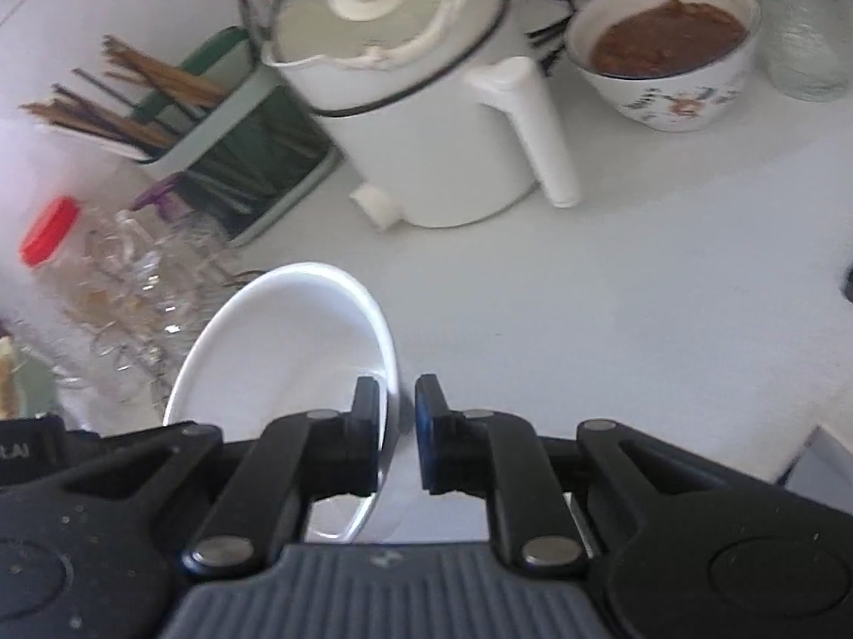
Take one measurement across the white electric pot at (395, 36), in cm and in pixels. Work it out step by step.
Actual size ≈ 15.4 cm
Opposite edges: (322, 126), (527, 43)
Size in pixels = √((527 - 322)² + (126 - 43)²) = 221 px
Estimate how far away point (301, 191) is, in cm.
57.4
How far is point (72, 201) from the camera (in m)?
0.531
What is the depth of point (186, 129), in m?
0.507
